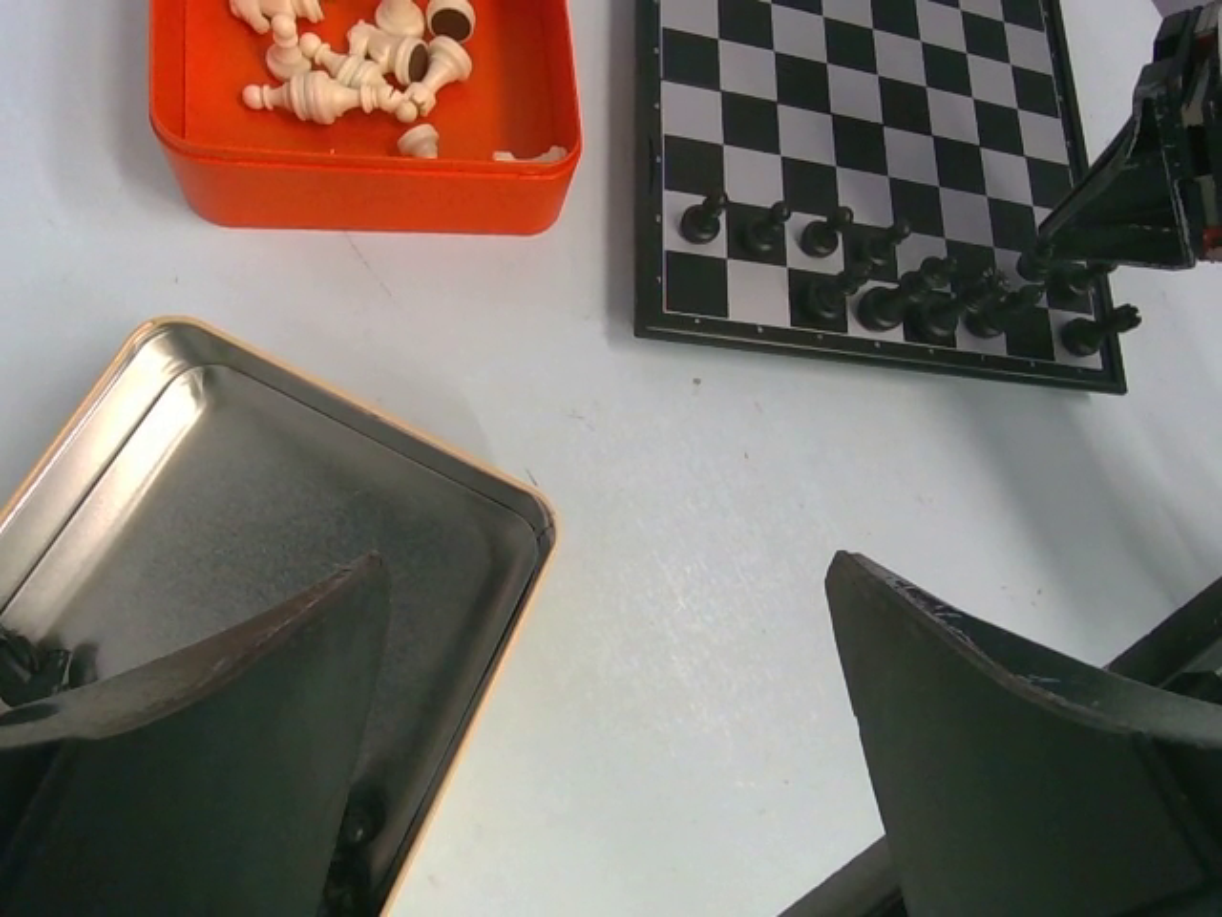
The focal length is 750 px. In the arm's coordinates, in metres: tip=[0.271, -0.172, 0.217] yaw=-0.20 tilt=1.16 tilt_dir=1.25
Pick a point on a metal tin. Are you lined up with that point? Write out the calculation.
Metal tin: pixel (210, 482)
Going straight down, the gripper lands at: (498, 614)
Error right in the image ≈ -0.126 m
Error up in the image ≈ 0.054 m
Image right, in the arm's axes = (cos(yaw), sin(yaw)) = (cos(-0.20), sin(-0.20)) = (0.980, -0.199)
Image up, in the arm's axes = (-sin(yaw), cos(yaw)) = (0.199, 0.980)
Move = error right × image right + error up × image up = -0.126 × (0.980, -0.199) + 0.054 × (0.199, 0.980) = (-0.113, 0.078) m
Target = tip + move = (0.271, -0.172) + (-0.113, 0.078) = (0.158, -0.094) m
Distance to move = √((-0.113)² + 0.078²) = 0.137 m
Lined up (within 0.02 m)? 0.137 ≥ 0.02, so no
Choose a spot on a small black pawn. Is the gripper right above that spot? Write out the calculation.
Small black pawn: pixel (821, 237)
Going straight down, the gripper lands at: (498, 614)
Error right in the image ≈ 0.166 m
Error up in the image ≈ 0.203 m
Image right, in the arm's axes = (cos(yaw), sin(yaw)) = (cos(-0.20), sin(-0.20)) = (0.980, -0.199)
Image up, in the arm's axes = (-sin(yaw), cos(yaw)) = (0.199, 0.980)
Move = error right × image right + error up × image up = 0.166 × (0.980, -0.199) + 0.203 × (0.199, 0.980) = (0.203, 0.166) m
Target = tip + move = (0.271, -0.172) + (0.203, 0.166) = (0.474, -0.006) m
Distance to move = √(0.203² + 0.166²) = 0.262 m
Lined up (within 0.02 m)? 0.262 ≥ 0.02, so no
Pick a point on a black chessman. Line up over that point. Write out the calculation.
Black chessman: pixel (1083, 335)
Going straight down, the gripper lands at: (498, 614)
Error right in the image ≈ 0.340 m
Error up in the image ≈ 0.166 m
Image right, in the arm's axes = (cos(yaw), sin(yaw)) = (cos(-0.20), sin(-0.20)) = (0.980, -0.199)
Image up, in the arm's axes = (-sin(yaw), cos(yaw)) = (0.199, 0.980)
Move = error right × image right + error up × image up = 0.340 × (0.980, -0.199) + 0.166 × (0.199, 0.980) = (0.366, 0.095) m
Target = tip + move = (0.271, -0.172) + (0.366, 0.095) = (0.637, -0.077) m
Distance to move = √(0.366² + 0.095²) = 0.378 m
Lined up before the move (within 0.02 m)? 0.378 ≥ 0.02, so no
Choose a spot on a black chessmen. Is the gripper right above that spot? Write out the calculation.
Black chessmen: pixel (766, 234)
Going straight down, the gripper lands at: (498, 614)
Error right in the image ≈ 0.134 m
Error up in the image ≈ 0.201 m
Image right, in the arm's axes = (cos(yaw), sin(yaw)) = (cos(-0.20), sin(-0.20)) = (0.980, -0.199)
Image up, in the arm's axes = (-sin(yaw), cos(yaw)) = (0.199, 0.980)
Move = error right × image right + error up × image up = 0.134 × (0.980, -0.199) + 0.201 × (0.199, 0.980) = (0.171, 0.170) m
Target = tip + move = (0.271, -0.172) + (0.171, 0.170) = (0.442, -0.002) m
Distance to move = √(0.171² + 0.170²) = 0.241 m
Lined up (within 0.02 m)? 0.241 ≥ 0.02, so no
